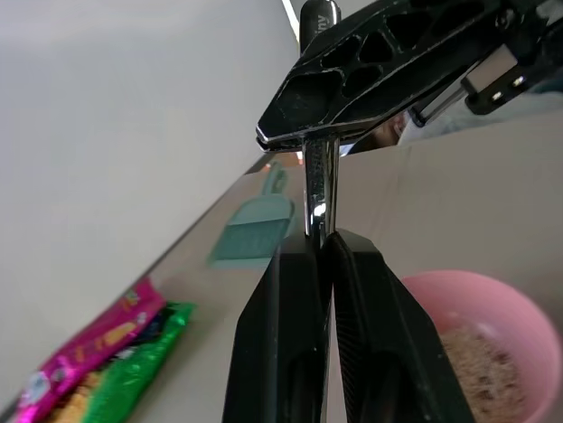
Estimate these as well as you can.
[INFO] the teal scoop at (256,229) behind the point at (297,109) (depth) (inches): 19
